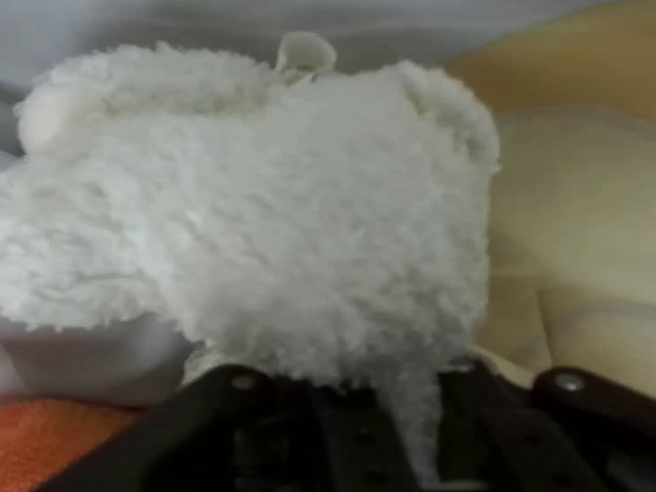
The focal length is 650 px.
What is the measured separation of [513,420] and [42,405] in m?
0.12

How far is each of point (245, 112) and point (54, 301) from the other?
0.175 ft

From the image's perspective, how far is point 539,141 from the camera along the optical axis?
184mm

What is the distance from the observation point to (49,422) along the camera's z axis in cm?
15.7

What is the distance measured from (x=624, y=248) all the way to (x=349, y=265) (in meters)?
0.12

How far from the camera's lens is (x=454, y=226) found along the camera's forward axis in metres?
0.13

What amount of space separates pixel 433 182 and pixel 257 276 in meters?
0.04

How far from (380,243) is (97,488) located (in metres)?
0.07

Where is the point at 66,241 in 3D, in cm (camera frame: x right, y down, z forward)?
(-5.0, -0.1, 11.8)

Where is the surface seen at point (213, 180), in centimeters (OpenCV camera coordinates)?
(-2.2, -1.2, 12.2)

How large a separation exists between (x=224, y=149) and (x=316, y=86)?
2.4 centimetres

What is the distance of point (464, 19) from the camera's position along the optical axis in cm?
17.2

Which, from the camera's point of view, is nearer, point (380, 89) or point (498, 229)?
point (380, 89)

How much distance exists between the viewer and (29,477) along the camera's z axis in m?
0.14

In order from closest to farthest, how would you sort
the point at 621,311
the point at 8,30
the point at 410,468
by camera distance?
the point at 410,468
the point at 8,30
the point at 621,311

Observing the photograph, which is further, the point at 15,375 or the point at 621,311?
the point at 621,311

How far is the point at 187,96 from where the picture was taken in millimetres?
131

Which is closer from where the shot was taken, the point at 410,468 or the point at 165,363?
the point at 410,468

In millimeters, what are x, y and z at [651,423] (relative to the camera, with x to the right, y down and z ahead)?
(53, 29, 115)

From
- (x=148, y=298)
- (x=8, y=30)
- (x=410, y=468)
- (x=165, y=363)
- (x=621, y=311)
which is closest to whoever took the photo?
(x=410, y=468)

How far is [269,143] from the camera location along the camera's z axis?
12.5 cm

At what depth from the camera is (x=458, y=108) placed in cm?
13.9

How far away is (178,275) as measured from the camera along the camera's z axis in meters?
0.12
